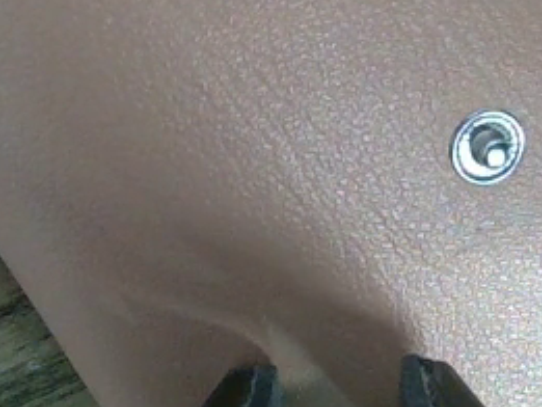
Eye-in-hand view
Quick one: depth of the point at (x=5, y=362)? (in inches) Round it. 4
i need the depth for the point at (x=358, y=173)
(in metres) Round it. 0.09
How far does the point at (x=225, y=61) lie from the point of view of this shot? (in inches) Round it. 3
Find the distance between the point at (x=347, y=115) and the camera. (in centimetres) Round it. 8
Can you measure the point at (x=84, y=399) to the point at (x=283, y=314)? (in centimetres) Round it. 3
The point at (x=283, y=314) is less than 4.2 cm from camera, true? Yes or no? no
